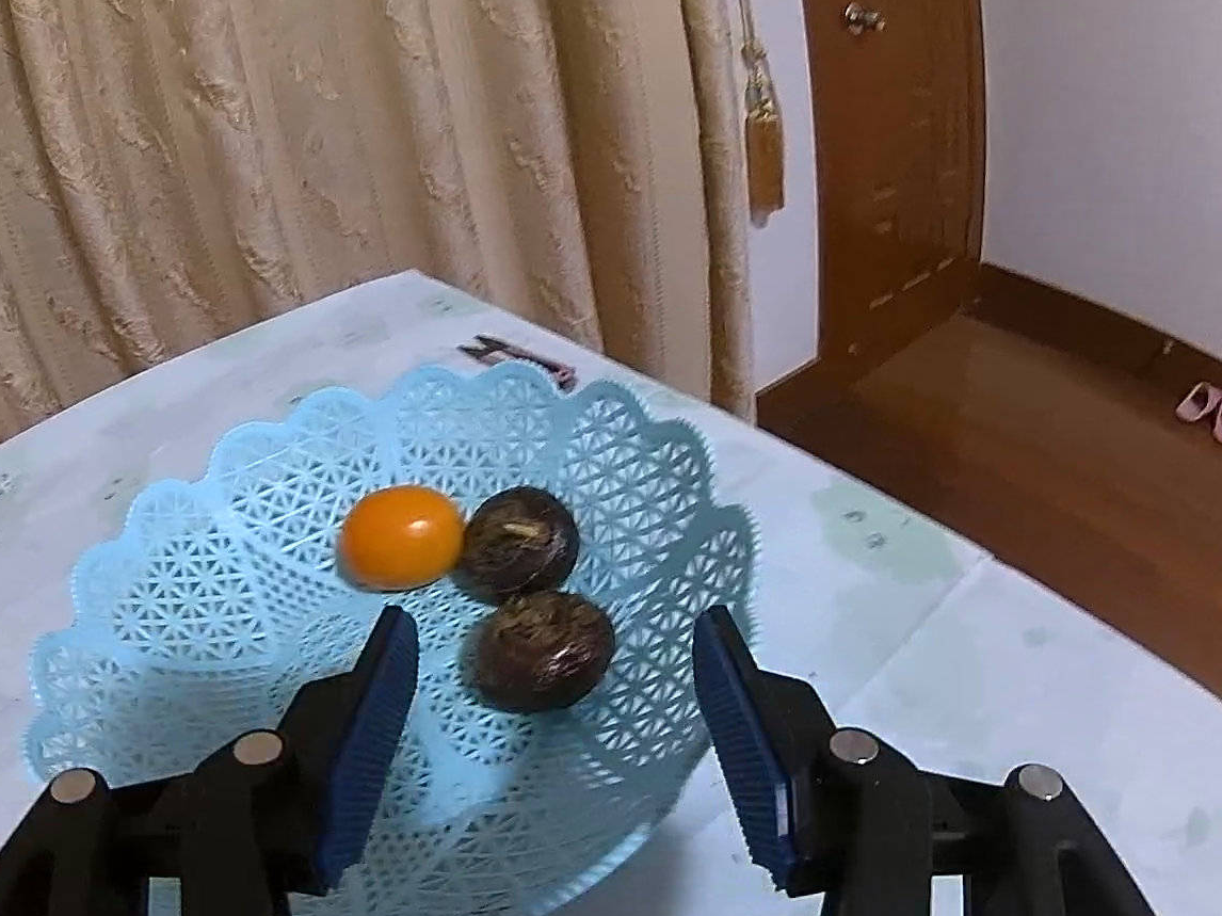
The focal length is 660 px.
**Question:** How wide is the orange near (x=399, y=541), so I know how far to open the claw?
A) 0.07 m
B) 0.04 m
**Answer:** B

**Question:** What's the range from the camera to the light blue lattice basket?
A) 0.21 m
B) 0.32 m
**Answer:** A

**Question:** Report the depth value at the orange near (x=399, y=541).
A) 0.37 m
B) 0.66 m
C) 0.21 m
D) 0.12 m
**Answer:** C

